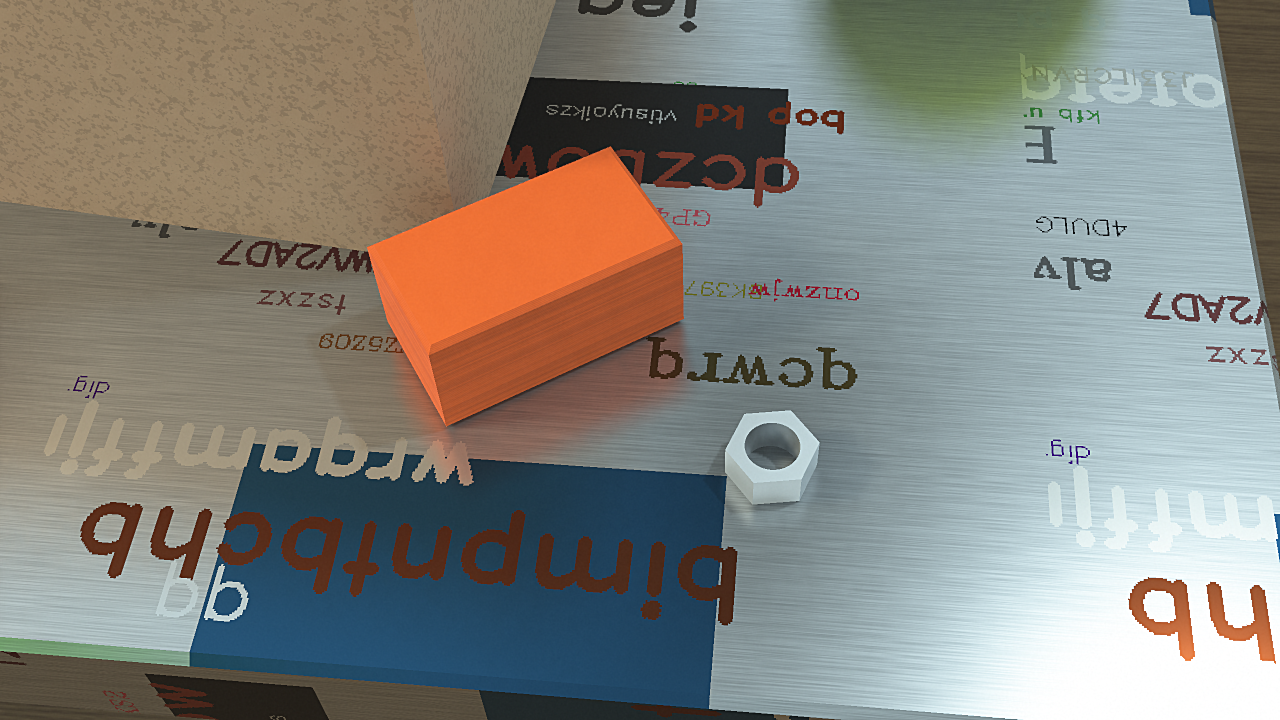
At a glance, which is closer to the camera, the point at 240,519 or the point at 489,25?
the point at 240,519

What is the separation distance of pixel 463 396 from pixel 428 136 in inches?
2.07

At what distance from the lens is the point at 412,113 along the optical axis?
299mm

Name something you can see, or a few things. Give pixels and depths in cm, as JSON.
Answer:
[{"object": "block", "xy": [529, 283], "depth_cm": 29.7}]

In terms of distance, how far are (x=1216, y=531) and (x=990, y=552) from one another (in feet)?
0.14

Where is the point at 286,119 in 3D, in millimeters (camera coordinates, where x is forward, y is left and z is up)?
(308, 72, 49)

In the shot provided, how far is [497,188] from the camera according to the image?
0.35 metres

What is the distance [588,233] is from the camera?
0.30m

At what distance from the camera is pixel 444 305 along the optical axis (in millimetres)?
295

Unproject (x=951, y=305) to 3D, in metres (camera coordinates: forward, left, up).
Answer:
(0.325, -0.067, 0.012)

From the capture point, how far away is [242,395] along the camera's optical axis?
1.041 feet

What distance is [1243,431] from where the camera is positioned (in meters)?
0.30

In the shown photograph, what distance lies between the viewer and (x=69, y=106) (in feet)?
1.05

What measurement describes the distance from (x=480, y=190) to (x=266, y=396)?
66 mm

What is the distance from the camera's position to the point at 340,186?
322 millimetres

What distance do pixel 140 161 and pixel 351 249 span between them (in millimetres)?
49
